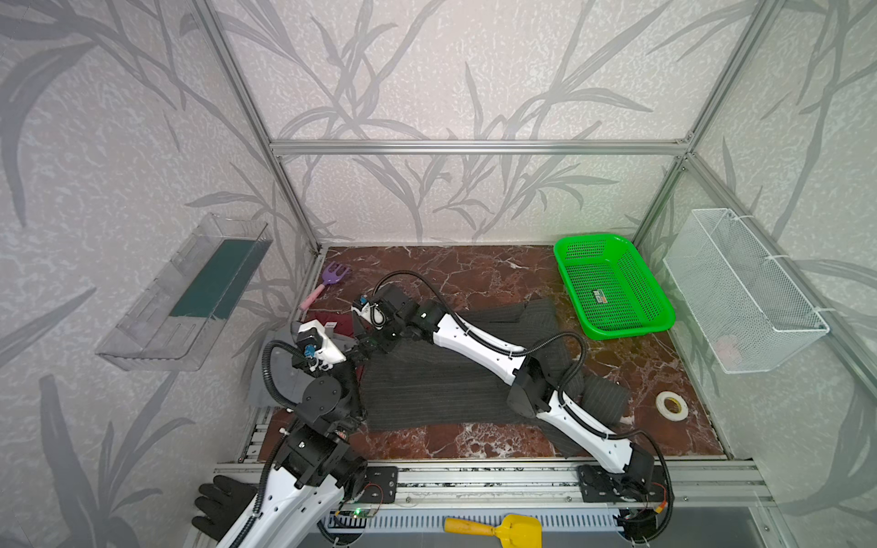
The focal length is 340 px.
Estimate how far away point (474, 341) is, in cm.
64.7
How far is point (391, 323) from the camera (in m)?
0.77
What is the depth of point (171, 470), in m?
0.67
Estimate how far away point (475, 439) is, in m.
0.82
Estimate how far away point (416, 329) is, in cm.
67.6
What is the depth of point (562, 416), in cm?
65.2
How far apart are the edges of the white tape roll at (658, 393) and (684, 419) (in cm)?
8.0
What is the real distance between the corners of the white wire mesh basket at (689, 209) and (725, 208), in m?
0.10
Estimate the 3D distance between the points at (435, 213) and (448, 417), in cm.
67.3
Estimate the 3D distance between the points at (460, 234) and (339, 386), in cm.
84.1
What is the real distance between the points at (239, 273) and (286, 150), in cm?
46.0
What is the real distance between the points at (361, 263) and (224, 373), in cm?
52.4
